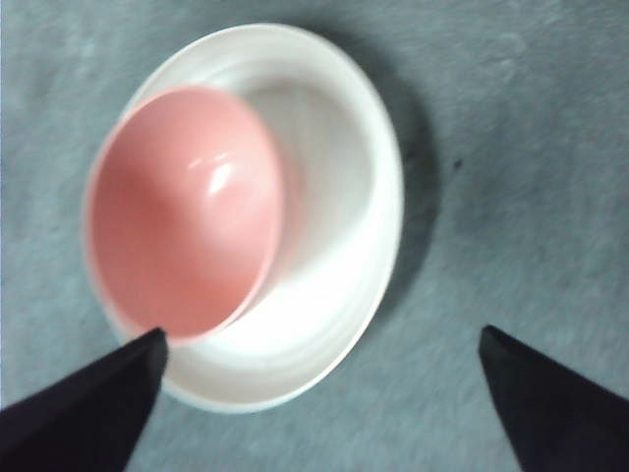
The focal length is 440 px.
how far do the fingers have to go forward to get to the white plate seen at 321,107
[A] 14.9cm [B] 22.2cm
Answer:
A
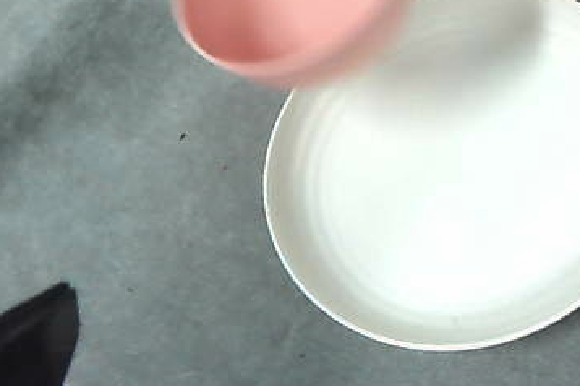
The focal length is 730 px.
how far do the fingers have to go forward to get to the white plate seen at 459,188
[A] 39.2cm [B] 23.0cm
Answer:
B
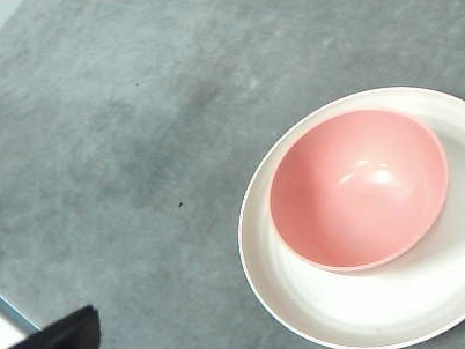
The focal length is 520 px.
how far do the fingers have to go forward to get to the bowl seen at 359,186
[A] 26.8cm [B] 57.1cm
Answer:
A
